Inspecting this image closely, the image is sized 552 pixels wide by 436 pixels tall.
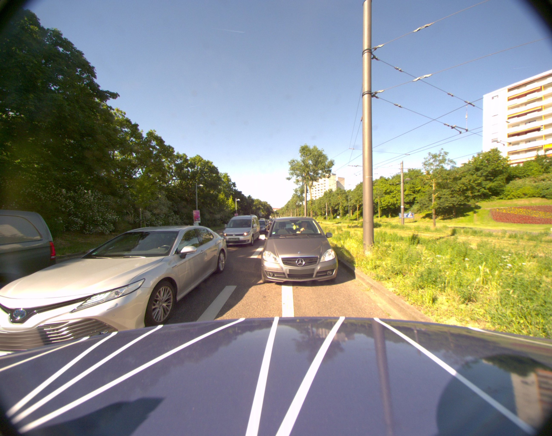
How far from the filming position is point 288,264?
4.15 metres

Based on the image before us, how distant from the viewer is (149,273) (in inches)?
112

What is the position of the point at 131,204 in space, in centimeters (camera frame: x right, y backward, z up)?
(-1513, -2014, 162)

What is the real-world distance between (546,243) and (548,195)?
35.9 m

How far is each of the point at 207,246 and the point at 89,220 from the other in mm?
15842

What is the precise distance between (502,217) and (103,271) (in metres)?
45.1

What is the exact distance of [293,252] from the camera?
4.39 m

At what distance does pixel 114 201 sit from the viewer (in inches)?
687

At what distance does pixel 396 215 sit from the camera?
49733mm

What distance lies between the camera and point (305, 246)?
462cm

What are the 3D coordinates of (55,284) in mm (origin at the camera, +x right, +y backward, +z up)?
(-2986, -2606, -870)

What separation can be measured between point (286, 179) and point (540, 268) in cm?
1792

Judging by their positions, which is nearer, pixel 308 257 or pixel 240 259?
pixel 308 257

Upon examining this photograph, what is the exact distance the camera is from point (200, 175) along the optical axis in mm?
30111

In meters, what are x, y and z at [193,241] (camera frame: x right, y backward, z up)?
(-1.93, -4.49, -0.49)

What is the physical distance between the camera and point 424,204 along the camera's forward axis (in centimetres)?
3639

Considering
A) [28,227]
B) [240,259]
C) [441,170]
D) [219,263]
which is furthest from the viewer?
[441,170]

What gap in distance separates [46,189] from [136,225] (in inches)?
253

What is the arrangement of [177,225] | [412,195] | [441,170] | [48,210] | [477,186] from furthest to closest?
[412,195] → [477,186] → [177,225] → [441,170] → [48,210]

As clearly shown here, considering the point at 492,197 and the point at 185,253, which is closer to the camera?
the point at 185,253

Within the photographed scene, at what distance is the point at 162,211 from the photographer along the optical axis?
23.3 metres

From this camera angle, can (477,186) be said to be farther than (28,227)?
Yes

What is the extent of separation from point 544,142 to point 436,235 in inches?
3021
